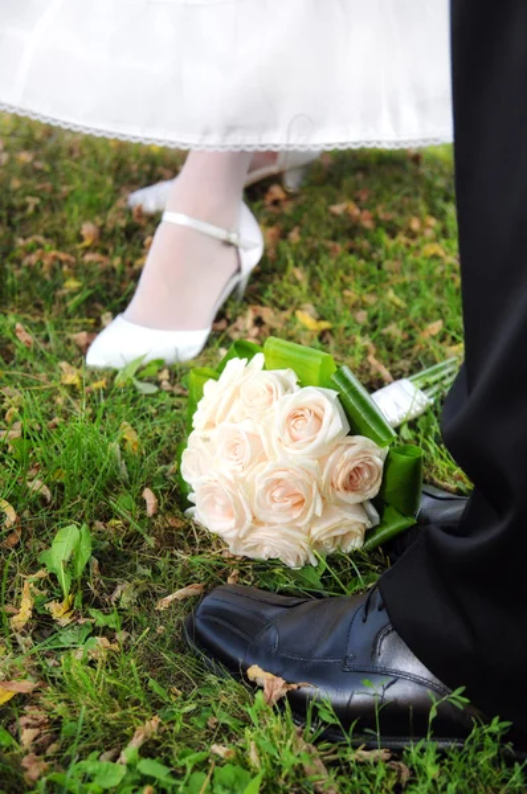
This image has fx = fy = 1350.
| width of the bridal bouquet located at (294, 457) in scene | 21.8 cm |
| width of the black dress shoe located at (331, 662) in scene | 11.8 cm |
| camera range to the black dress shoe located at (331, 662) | 104.7 cm |
